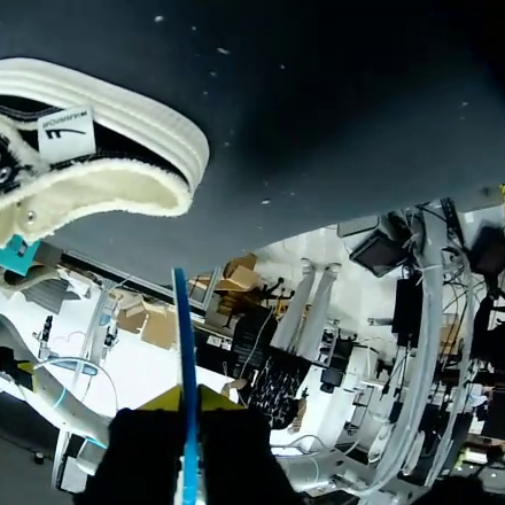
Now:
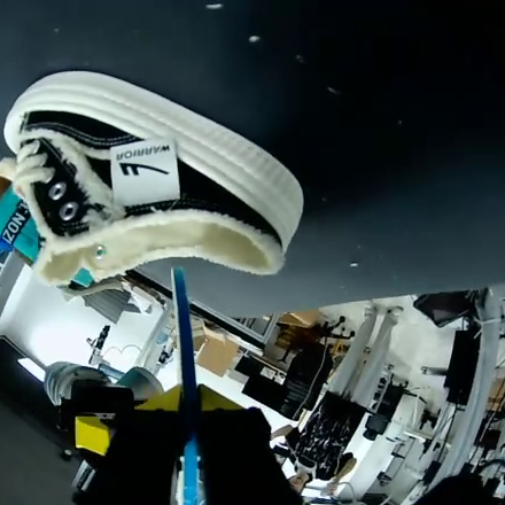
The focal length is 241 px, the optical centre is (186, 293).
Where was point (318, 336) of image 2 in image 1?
[258, 299]
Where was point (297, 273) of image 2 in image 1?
[214, 217]
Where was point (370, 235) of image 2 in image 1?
[274, 171]
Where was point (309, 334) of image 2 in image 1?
[249, 298]
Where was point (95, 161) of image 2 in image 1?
[25, 132]
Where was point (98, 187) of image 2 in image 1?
[27, 152]
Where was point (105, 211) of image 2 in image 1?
[33, 169]
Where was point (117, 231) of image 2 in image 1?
[44, 185]
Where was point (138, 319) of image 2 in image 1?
[79, 306]
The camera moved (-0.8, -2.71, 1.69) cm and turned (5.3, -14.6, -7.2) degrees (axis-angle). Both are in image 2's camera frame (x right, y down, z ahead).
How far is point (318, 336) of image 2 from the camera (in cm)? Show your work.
Same point in image 1: (258, 299)
Lens distortion: too large to triangulate
Estimated depth ≈ 239.5 cm
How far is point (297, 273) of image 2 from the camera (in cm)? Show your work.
Same point in image 1: (214, 217)
Lens distortion: too large to triangulate
Estimated depth ≈ 23.2 cm
